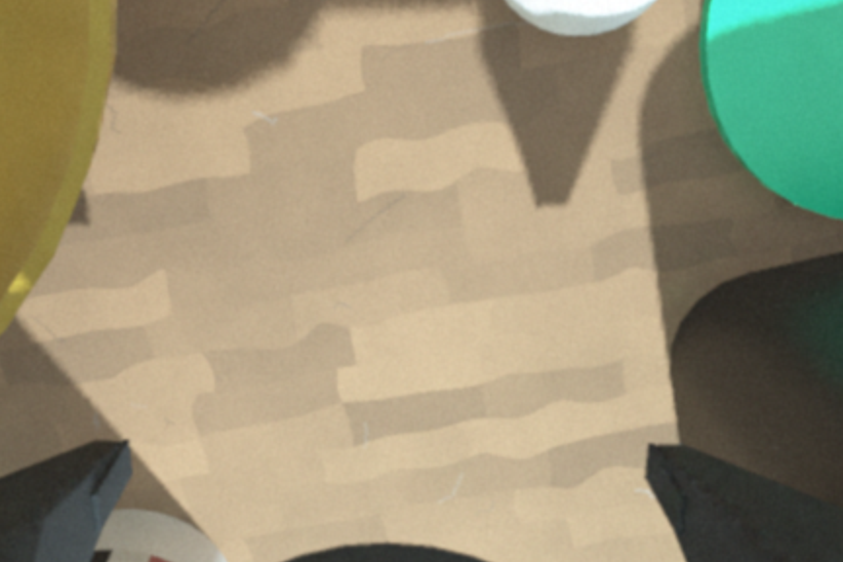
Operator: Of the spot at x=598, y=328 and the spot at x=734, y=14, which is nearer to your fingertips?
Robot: spot at x=598, y=328
